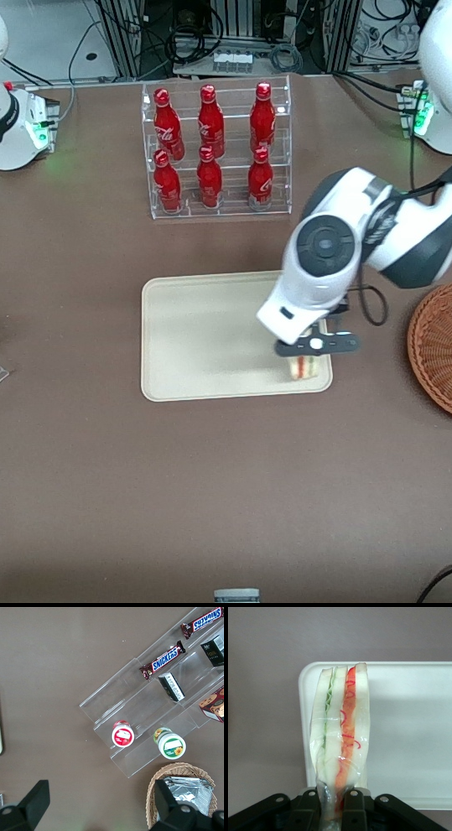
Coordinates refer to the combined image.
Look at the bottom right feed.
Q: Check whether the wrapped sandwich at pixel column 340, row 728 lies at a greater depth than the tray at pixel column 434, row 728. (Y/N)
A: N
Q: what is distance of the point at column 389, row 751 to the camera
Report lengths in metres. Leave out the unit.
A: 0.315
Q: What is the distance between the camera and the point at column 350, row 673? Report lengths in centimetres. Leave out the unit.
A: 18.4
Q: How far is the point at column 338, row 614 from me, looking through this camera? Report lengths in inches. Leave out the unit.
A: 10.5
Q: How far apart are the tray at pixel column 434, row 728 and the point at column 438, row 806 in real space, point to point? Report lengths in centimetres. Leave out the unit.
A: 15.9
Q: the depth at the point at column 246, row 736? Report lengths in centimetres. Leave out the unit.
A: 33.3
